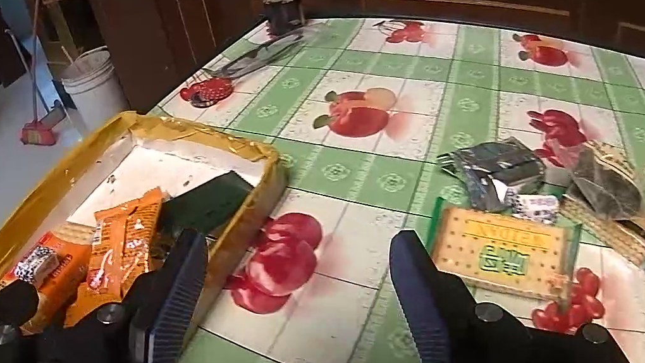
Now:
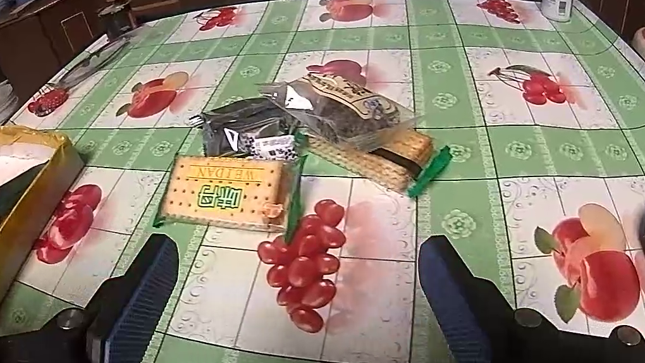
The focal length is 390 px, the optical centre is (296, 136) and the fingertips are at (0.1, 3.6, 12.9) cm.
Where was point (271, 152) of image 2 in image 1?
[537, 212]
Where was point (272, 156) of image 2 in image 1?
[537, 217]
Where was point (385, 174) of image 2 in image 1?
[633, 248]
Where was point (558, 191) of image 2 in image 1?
out of view
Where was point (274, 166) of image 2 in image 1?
[559, 232]
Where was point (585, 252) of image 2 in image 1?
out of view
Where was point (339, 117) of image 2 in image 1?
[625, 193]
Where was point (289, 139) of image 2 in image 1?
[554, 200]
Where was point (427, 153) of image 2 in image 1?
out of view
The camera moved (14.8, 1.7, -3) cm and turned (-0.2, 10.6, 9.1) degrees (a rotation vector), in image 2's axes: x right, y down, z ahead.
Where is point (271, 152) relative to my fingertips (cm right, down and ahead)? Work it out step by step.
Match in image 1: (537, 212)
Lens distortion: too large to triangulate
Depth by eye ≈ 28.9 cm
Right of the camera = (x - centre x) · depth / focal length = (271 - 296) · 28.9 / 390 = -1.9 cm
Down from the camera = (y - centre y) · depth / focal length = (152 - 136) · 28.9 / 390 = 1.2 cm
Offset = (right, down, depth) - fingertips = (-1.9, 1.2, 28.9) - (0.1, 3.6, 12.9) = (-2.0, -2.4, 16.0) cm
Between the fingers? no
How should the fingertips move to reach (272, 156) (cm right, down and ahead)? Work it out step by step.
Match in image 1: (537, 217)
Lens distortion: too large to triangulate
Depth by eye ≈ 29.0 cm
Right of the camera = (x - centre x) · depth / focal length = (272 - 296) · 29.0 / 390 = -1.8 cm
Down from the camera = (y - centre y) · depth / focal length = (156 - 136) · 29.0 / 390 = 1.5 cm
Offset = (right, down, depth) - fingertips = (-1.8, 1.5, 29.0) - (0.1, 3.6, 12.9) = (-1.9, -2.1, 16.1) cm
Between the fingers? no
